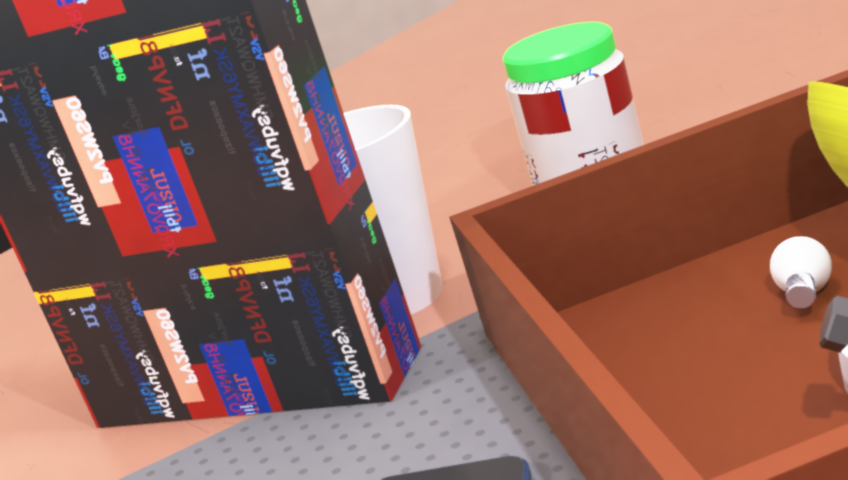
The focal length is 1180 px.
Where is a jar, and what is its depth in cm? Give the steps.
Pixel: (570, 99)
Opposite edges: (513, 115), (629, 83)
Size in the image = √((629 - 513)² + (115 - 83)²) = 120 px
Actual size ≈ 7.5 cm
Depth = focal length × actual size / size in the image = 1180 × 7.5 / 120 = 73.8 cm
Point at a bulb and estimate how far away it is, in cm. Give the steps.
Pixel: (800, 269)
Opposite edges: (778, 285), (827, 254)
Size in the image = √((827 - 778)² + (285 - 254)²) = 58 px
Actual size ≈ 2.8 cm
Depth = focal length × actual size / size in the image = 1180 × 2.8 / 58 = 57.0 cm
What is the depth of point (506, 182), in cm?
87.4
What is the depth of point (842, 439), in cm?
37.1
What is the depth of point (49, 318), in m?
0.671
